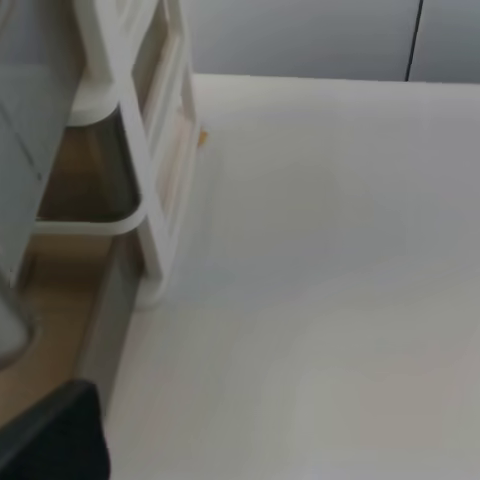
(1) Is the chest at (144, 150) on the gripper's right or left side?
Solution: Left
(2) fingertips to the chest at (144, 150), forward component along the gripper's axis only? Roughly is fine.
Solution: 28 centimeters
